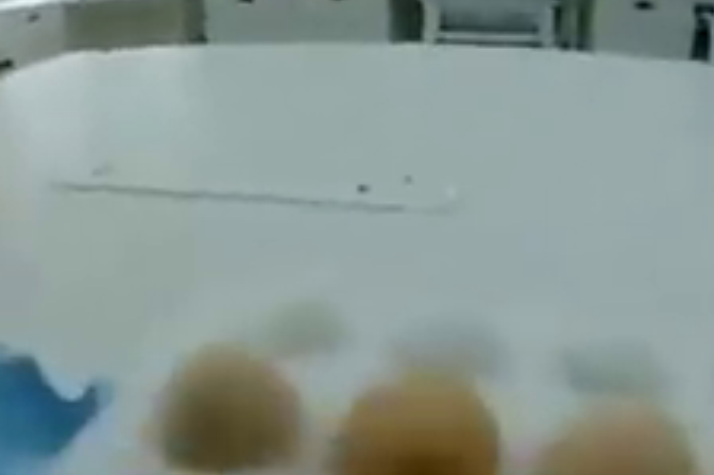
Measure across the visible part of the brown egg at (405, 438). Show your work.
True size ≈ 3.8 cm
Endpoints: (344, 419), (496, 467)
Size in the image = sqrt((496 - 344)^2 + (467 - 419)^2) = 159 px
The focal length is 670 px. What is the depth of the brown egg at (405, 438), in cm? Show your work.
Distance = focal length * true size / size in the image = 670 * 3.8 / 159 = 16.0 cm
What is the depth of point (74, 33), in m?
2.880
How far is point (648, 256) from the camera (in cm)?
32.5
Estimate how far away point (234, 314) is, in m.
0.236
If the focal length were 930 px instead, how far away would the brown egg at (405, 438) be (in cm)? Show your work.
Distance = focal length * true size / size in the image = 930 * 3.8 / 159 = 22.2 cm
